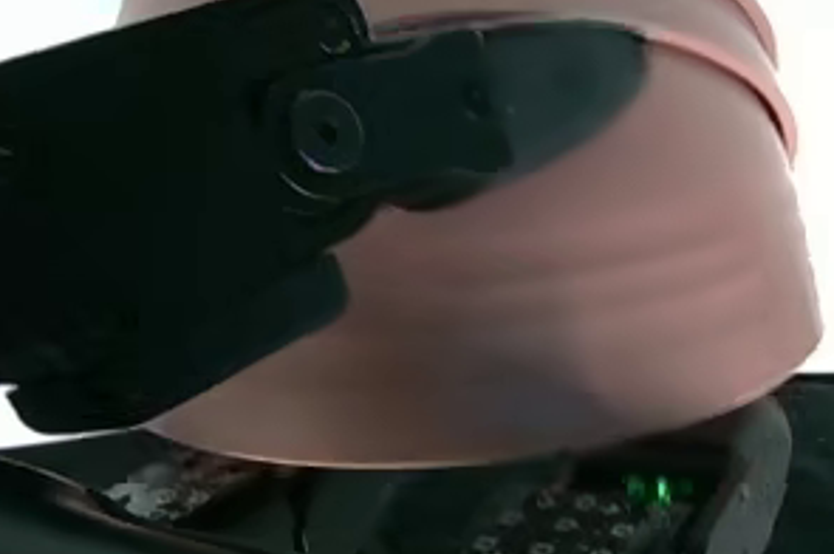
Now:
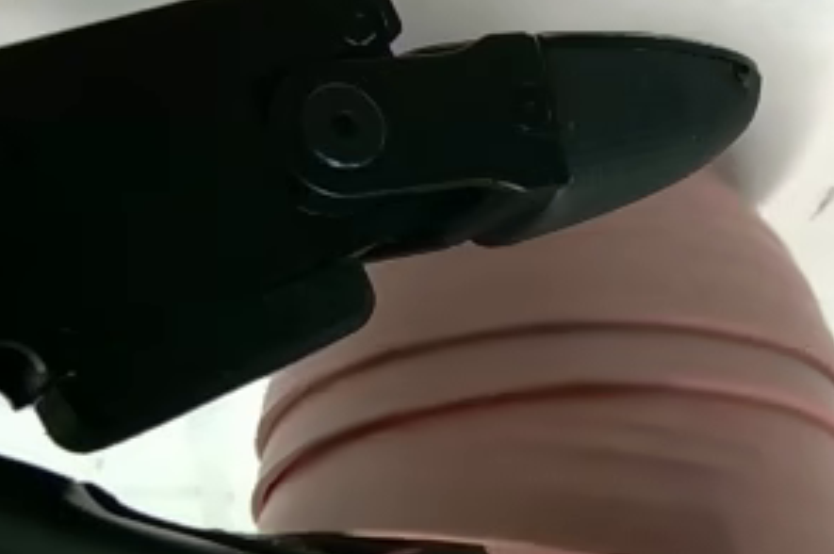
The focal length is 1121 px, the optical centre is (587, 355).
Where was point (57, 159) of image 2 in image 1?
on the gripper
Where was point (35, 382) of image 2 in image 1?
on the gripper
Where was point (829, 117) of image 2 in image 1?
out of view
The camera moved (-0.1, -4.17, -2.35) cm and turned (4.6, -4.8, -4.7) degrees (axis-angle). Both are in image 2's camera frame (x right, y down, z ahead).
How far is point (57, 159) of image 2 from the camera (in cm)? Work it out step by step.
In image 1: it moves with the camera, so can't triangulate
Depth by eye ≈ 7.8 cm
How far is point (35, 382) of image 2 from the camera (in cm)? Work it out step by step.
In image 1: it moves with the camera, so can't triangulate
Depth by eye ≈ 8.0 cm
